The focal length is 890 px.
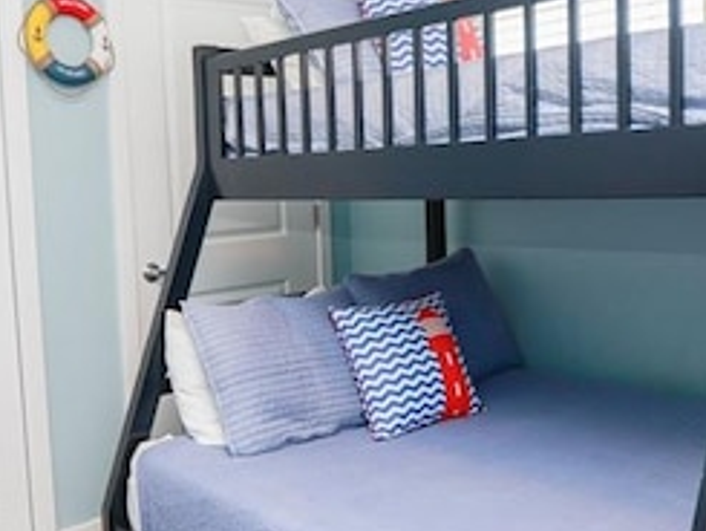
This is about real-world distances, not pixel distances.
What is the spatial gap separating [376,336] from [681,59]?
3.90 feet

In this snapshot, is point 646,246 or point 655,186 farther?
point 646,246

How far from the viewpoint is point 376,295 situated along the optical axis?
269cm

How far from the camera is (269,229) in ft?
11.3

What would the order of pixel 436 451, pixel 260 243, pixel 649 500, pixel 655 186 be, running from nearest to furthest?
pixel 655 186
pixel 649 500
pixel 436 451
pixel 260 243

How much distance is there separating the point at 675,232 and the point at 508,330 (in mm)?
621

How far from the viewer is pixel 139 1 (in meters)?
2.94

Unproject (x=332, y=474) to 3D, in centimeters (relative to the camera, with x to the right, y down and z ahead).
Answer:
(-5, 48, 207)

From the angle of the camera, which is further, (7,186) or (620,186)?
(7,186)

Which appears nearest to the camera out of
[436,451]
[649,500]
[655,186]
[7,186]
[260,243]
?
[655,186]

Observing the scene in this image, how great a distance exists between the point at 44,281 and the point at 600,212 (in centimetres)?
178

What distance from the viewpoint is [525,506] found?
1.86 m

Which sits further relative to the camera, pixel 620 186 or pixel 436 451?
pixel 436 451

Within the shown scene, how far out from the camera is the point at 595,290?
2.95 meters

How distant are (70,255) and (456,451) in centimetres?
140

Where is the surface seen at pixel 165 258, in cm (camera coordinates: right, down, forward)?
(-67, -3, 308)

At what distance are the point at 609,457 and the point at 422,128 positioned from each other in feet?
2.92

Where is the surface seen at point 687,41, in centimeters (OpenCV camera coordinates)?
(55, -37, 152)

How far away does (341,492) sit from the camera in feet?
6.45

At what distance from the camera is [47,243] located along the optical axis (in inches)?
108

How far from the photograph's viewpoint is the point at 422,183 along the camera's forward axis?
76.3 inches

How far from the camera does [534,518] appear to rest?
5.91 feet

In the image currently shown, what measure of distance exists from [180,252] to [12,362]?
698 mm
